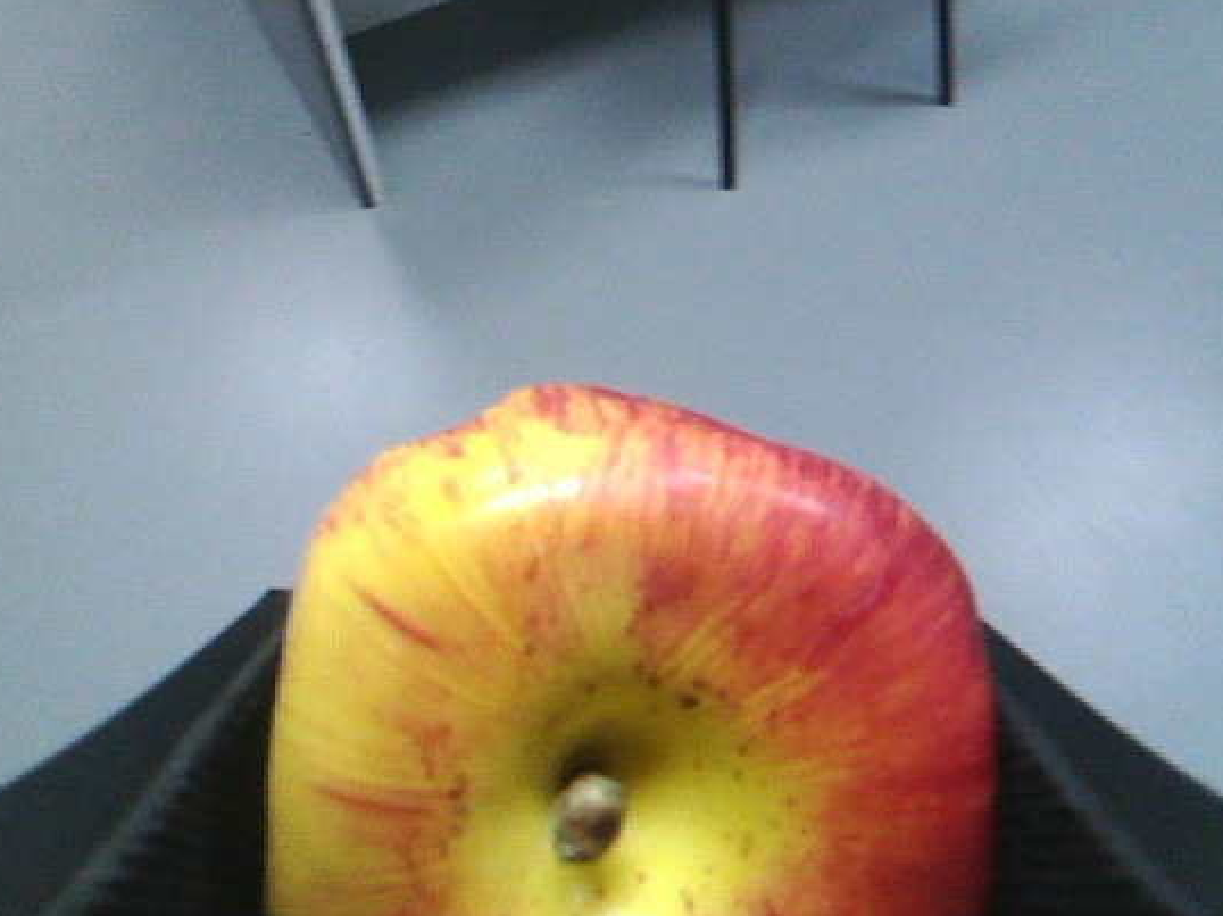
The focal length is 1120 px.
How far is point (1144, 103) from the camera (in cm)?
161.1
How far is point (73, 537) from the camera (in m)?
1.261
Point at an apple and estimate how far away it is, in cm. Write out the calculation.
Position in the image: (637, 689)
Edges: (280, 680), (992, 680)
Span in the image = 992 − 280 = 712 px
Real span ≈ 6.7 cm
Depth = focal length × real span / span in the image = 1120 × 6.7 / 712 = 10.5 cm
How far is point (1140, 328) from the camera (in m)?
1.405
